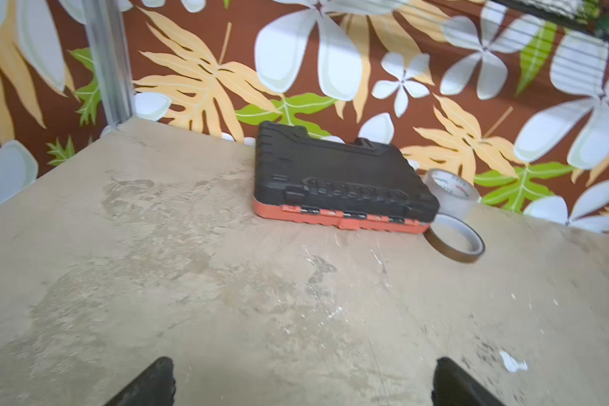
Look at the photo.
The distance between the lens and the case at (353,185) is 0.355 m.
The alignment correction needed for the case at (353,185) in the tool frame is 0.072 m to the right and 0.028 m down.
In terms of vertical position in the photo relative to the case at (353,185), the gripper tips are further down.
